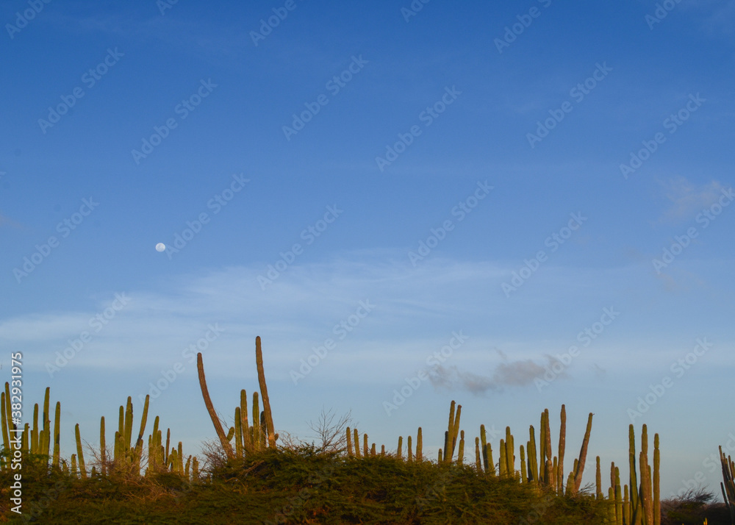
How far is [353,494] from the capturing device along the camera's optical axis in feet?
52.5

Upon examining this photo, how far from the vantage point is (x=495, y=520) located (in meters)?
16.2

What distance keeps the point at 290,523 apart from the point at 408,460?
315cm

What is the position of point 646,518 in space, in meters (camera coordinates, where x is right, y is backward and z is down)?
(8.18, -21.73, 7.49)

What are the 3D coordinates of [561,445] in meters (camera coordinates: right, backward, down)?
(5.41, -20.70, 5.11)

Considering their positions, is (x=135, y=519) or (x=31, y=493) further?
(x=31, y=493)

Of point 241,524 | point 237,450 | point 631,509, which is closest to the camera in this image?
point 241,524

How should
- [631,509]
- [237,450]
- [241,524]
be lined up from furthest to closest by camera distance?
[631,509]
[237,450]
[241,524]

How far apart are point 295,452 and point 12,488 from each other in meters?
8.63

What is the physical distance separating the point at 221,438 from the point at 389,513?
523 cm

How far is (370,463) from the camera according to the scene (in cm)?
1655

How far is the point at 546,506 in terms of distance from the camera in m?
17.2

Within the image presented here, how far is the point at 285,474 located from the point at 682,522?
19830 millimetres

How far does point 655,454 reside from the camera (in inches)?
878

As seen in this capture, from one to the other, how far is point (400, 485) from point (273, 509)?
2.79 meters

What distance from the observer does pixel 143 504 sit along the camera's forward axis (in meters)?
16.9

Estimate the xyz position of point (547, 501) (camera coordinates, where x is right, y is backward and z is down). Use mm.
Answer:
(4231, -17438, 5632)

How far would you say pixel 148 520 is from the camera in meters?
15.4

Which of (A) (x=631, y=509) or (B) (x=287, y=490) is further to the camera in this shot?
(A) (x=631, y=509)

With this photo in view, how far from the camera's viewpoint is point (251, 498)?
16.0m

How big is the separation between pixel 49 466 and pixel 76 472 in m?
1.16

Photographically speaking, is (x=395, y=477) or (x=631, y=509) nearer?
(x=395, y=477)

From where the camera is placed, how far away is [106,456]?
2078cm
